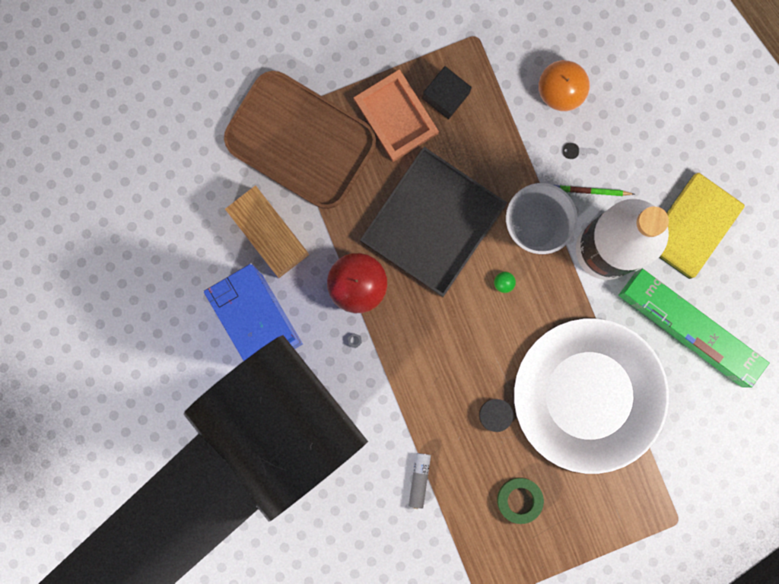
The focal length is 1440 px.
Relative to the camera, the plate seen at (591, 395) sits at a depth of 1.75 m.
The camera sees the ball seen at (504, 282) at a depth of 1.74 m.
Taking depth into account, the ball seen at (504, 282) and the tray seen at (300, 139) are 0.31 m apart.
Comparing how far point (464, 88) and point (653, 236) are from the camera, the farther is point (464, 88).
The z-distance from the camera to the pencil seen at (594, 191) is 1.77 m.
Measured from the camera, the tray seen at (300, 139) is 1.77 m away.
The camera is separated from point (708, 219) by 1.75 m.
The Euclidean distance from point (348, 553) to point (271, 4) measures 0.68 m.
